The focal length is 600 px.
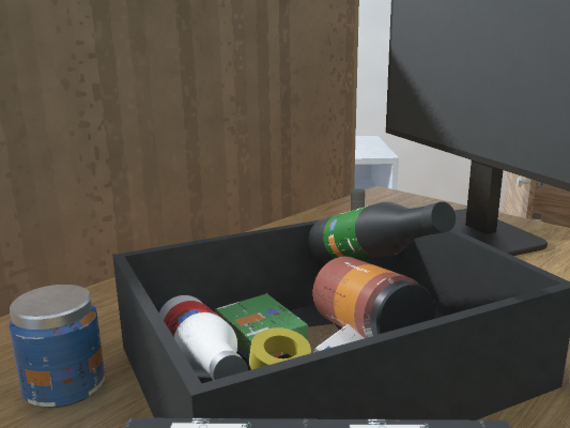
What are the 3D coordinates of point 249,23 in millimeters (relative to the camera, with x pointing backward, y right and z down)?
(-1111, -64, -348)

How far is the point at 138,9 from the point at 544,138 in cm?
64.8

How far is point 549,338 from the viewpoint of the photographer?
0.595 metres

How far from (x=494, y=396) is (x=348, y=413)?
0.174 metres

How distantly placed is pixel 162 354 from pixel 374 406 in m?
0.187

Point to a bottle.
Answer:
(378, 230)

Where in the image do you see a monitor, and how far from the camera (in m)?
[535, 52], 0.880 m

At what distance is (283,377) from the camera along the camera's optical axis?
462 millimetres

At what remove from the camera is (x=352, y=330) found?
0.613 metres

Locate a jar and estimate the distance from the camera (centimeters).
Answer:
(370, 297), 58.8 centimeters

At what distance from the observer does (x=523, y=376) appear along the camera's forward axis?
594mm

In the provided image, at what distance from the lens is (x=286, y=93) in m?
1.218

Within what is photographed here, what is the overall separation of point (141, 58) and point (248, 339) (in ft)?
1.759

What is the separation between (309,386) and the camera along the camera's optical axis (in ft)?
1.563

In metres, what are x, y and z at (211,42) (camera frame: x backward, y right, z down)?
(-1.057, -0.127, -0.297)

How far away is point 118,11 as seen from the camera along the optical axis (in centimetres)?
92.1

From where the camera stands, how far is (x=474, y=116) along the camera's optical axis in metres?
1.022
